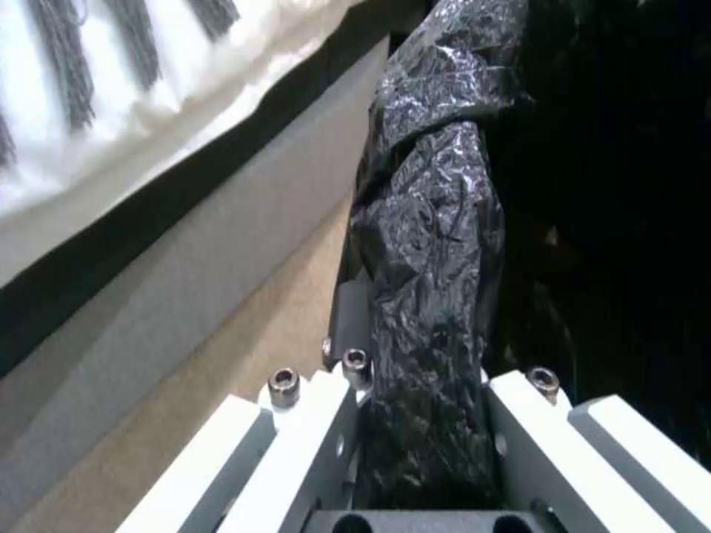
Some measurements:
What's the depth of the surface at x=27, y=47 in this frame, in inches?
8.1 inches.
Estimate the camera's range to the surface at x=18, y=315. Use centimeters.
28.1 centimeters.
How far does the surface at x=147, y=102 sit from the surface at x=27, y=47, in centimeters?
7.6 centimeters.
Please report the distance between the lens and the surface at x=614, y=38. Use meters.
0.151 meters.
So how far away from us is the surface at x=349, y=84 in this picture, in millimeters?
752 millimeters.
